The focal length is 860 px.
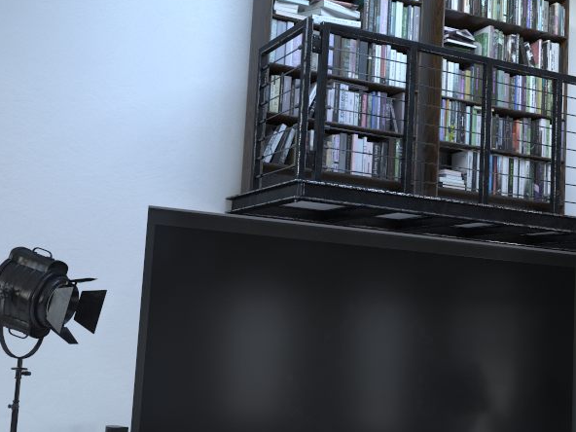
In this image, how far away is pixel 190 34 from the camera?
5.06 m

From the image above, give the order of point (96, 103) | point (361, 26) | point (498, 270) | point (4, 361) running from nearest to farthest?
1. point (4, 361)
2. point (96, 103)
3. point (361, 26)
4. point (498, 270)

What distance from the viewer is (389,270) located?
18.6 ft

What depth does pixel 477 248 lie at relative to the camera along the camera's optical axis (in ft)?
19.6

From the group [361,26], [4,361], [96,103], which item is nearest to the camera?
[4,361]

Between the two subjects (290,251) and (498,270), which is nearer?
(290,251)

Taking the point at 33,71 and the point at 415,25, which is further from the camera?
the point at 415,25

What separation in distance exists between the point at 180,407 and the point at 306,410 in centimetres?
82

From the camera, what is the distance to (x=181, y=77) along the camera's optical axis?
198 inches

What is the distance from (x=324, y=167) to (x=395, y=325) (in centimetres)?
171

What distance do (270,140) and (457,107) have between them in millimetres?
1337

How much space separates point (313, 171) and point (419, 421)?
220cm

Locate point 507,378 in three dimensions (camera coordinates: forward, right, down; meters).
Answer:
(6.00, 1.52, 1.12)

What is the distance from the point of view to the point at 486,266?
236 inches

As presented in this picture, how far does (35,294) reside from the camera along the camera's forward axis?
12.5 feet

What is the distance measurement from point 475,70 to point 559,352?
2.15 m

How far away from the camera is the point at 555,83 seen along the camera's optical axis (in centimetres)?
504

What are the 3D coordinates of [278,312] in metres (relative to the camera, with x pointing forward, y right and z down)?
(5.29, -0.06, 0.59)

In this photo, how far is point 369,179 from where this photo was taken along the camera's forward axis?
5.21m

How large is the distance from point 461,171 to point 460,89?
0.53 m

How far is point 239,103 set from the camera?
5167 mm

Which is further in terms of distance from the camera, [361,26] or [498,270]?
[498,270]

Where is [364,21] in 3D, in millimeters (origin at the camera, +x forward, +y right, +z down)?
(5251, 464, -1181)
